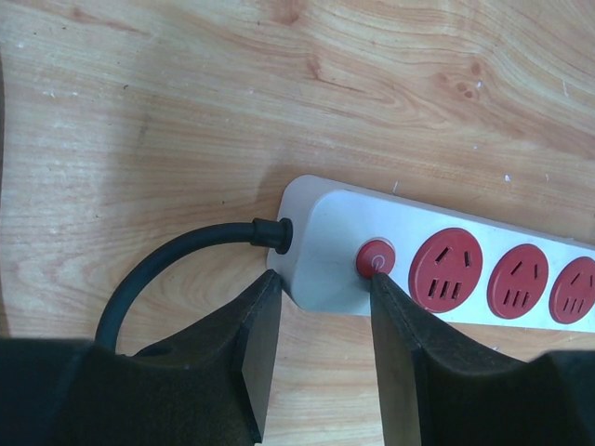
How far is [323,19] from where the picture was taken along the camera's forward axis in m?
0.148

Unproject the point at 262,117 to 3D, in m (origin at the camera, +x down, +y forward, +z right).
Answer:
(-0.039, 0.150, -0.013)

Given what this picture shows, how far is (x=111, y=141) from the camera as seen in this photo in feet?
0.445

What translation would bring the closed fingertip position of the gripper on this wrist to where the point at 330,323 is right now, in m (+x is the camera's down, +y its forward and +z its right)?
(0.026, 0.035, 0.004)

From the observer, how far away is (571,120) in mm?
203

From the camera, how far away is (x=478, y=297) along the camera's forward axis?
0.170 metres

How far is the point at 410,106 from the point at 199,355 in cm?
13.8

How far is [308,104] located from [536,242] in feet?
0.398

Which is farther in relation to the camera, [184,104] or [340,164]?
[340,164]

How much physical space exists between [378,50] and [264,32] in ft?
0.153

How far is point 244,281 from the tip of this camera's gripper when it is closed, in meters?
0.036

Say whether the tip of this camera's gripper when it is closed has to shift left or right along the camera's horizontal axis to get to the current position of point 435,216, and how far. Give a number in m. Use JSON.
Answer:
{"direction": "right", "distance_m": 0.042}

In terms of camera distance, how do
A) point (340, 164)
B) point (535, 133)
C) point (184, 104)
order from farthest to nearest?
point (535, 133) → point (340, 164) → point (184, 104)

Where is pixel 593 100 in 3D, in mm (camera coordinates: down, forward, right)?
(-67, 204, 161)

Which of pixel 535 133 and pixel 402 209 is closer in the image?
pixel 402 209

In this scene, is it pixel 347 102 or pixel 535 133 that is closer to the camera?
pixel 347 102

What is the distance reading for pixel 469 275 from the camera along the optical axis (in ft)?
0.533

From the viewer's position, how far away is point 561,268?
0.609ft

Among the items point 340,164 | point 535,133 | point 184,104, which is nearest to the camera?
point 184,104

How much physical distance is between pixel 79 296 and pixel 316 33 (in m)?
0.127

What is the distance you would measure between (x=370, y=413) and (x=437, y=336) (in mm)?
145

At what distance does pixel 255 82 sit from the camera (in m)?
0.146

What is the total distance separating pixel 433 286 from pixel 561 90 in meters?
0.129

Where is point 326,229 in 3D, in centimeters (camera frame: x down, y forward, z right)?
(0.2, 13.8, 1.0)

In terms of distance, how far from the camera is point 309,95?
153 millimetres

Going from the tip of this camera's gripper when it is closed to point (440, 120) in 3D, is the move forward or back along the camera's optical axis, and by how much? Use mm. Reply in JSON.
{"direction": "forward", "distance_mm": 27}

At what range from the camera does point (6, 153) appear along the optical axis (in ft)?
0.418
